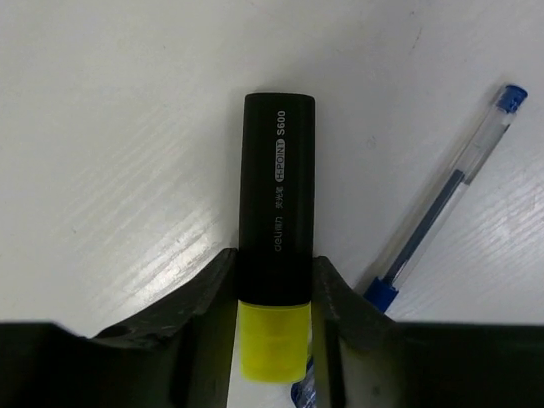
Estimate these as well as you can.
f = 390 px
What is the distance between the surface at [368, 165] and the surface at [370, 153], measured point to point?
About 0.4 cm.
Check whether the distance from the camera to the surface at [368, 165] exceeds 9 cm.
Yes.
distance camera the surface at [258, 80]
About 13.9 cm.
